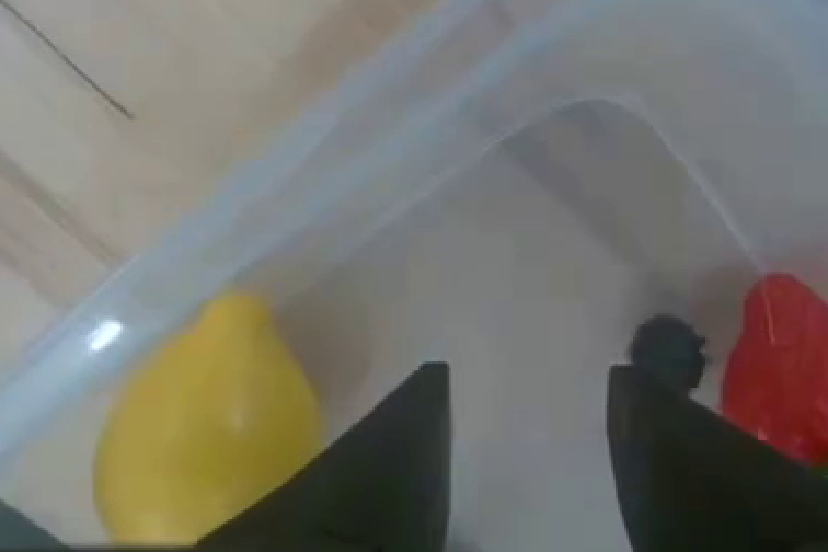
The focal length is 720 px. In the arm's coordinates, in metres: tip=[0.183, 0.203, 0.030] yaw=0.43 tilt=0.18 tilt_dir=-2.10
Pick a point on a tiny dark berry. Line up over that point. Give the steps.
Tiny dark berry: at (667, 345)
Going straight down, the gripper lands at: (560, 277)
Gap right in the image ≈ 0.022 m
Gap up in the image ≈ -0.014 m
Image right, in the arm's axes = (cos(yaw), sin(yaw)) = (cos(0.43), sin(0.43)) = (0.909, 0.417)
Image up, in the arm's axes = (-sin(yaw), cos(yaw)) = (-0.417, 0.909)
Move = gap right × image right + gap up × image up = 0.022 × (0.909, 0.417) + (-0.014) × (-0.417, 0.909) = (0.026, -0.004) m
Goal = tip + move = (0.183, 0.203) + (0.026, -0.004) = (0.209, 0.199) m
Length of the move = √(0.026² + (-0.004)²) = 0.026 m
Lined up before the move (within 0.02 m)? 0.026 ≥ 0.02, so no
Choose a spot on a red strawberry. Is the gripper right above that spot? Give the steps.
Red strawberry: at (811, 366)
Going straight down, the gripper lands at: (560, 277)
Gap right in the image ≈ 0.044 m
Gap up in the image ≈ -0.003 m
Image right, in the arm's axes = (cos(yaw), sin(yaw)) = (cos(0.43), sin(0.43)) = (0.909, 0.417)
Image up, in the arm's axes = (-sin(yaw), cos(yaw)) = (-0.417, 0.909)
Move = gap right × image right + gap up × image up = 0.044 × (0.909, 0.417) + (-0.003) × (-0.417, 0.909) = (0.041, 0.016) m
Goal = tip + move = (0.183, 0.203) + (0.041, 0.016) = (0.224, 0.219) m
Length of the move = √(0.041² + 0.016²) = 0.044 m
Lined up (within 0.02 m)? 0.044 ≥ 0.02, so no
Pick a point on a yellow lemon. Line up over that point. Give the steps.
Yellow lemon: at (204, 443)
Going straight down, the gripper lands at: (560, 277)
Gap right in the image ≈ -0.062 m
Gap up in the image ≈ -0.021 m
Image right, in the arm's axes = (cos(yaw), sin(yaw)) = (cos(0.43), sin(0.43)) = (0.909, 0.417)
Image up, in the arm's axes = (-sin(yaw), cos(yaw)) = (-0.417, 0.909)
Move = gap right × image right + gap up × image up = -0.062 × (0.909, 0.417) + (-0.021) × (-0.417, 0.909) = (-0.048, -0.045) m
Goal = tip + move = (0.183, 0.203) + (-0.048, -0.045) = (0.135, 0.158) m
Length of the move = √((-0.048)² + (-0.045)²) = 0.066 m
Lined up before the move (within 0.02 m)? 0.066 ≥ 0.02, so no
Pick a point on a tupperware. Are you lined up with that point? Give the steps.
Tupperware: at (807, 31)
Going straight down, the gripper lands at: (560, 277)
Gap right in the image ≈ 0.040 m
Gap up in the image ≈ 0.048 m
Image right, in the arm's axes = (cos(yaw), sin(yaw)) = (cos(0.43), sin(0.43)) = (0.909, 0.417)
Image up, in the arm's axes = (-sin(yaw), cos(yaw)) = (-0.417, 0.909)
Move = gap right × image right + gap up × image up = 0.040 × (0.909, 0.417) + 0.048 × (-0.417, 0.909) = (0.016, 0.060) m
Goal = tip + move = (0.183, 0.203) + (0.016, 0.060) = (0.199, 0.263) m
Length of the move = √(0.016² + 0.060²) = 0.062 m
Lined up (within 0.02 m)? 0.062 ≥ 0.02, so no
